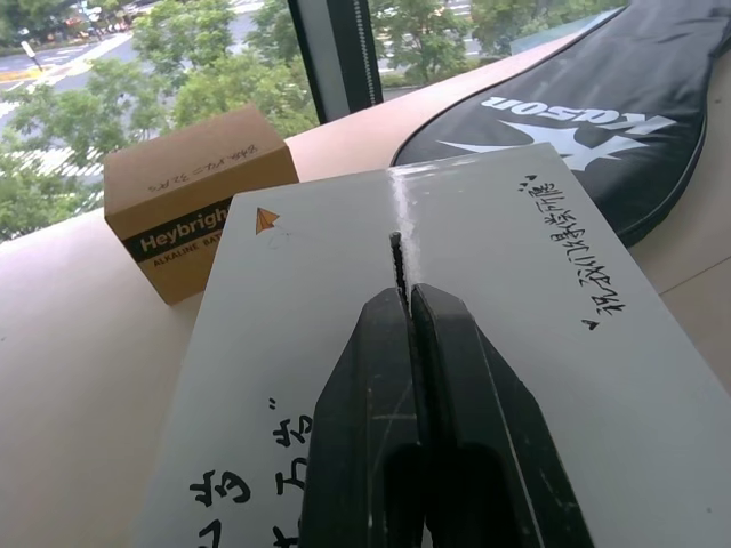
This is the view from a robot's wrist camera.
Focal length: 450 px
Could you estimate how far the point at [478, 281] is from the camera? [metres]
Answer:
Roughly 0.122 metres
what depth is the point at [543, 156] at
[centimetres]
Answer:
Roughly 15.6 centimetres
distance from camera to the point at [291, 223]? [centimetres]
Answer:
Roughly 14.8 centimetres
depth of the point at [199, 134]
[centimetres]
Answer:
Roughly 33.7 centimetres
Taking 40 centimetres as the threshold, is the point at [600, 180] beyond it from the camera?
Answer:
No
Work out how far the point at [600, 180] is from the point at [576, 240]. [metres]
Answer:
Roughly 0.201 metres
